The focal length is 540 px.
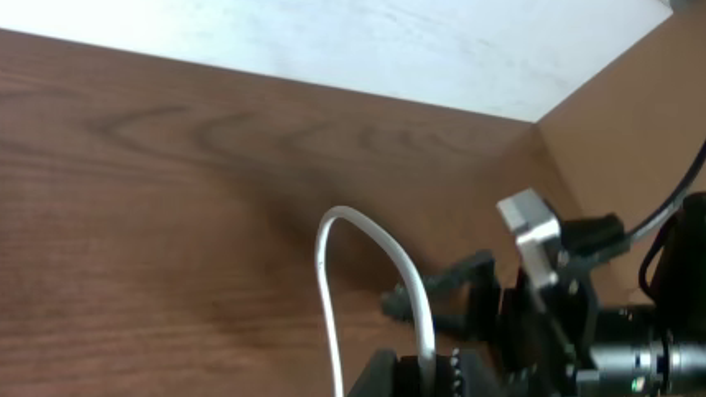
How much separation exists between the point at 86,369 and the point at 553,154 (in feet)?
3.162

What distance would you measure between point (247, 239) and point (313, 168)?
0.476ft

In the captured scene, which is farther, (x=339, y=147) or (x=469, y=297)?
(x=339, y=147)

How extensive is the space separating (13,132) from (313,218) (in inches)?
11.21

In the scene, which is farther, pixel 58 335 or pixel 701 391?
pixel 58 335

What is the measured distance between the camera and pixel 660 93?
0.940 meters

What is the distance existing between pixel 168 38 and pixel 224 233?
0.222 m

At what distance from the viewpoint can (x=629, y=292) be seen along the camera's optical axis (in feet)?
3.275

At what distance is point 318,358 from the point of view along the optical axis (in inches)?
20.92

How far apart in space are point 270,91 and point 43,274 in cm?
34.5

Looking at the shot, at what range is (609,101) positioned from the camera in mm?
1016

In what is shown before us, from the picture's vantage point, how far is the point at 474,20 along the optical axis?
2.451 ft

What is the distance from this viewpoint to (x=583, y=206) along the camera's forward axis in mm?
1067

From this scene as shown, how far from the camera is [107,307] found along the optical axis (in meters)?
0.448

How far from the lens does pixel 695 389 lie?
28.8 centimetres

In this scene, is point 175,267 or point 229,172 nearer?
point 175,267

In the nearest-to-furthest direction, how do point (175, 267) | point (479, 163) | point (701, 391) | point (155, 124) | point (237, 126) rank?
point (701, 391), point (175, 267), point (155, 124), point (237, 126), point (479, 163)

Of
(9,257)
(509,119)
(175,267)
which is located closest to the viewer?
(9,257)

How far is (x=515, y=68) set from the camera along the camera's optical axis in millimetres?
910

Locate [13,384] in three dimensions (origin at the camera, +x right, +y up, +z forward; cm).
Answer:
(-22.3, -12.4, 38.9)

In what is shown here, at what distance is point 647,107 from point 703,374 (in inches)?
32.19

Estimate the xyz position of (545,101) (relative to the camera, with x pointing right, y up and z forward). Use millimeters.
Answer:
(403, 204, 1073)

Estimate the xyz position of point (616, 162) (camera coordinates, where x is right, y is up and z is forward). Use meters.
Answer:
(0.527, 0.073, 1.009)
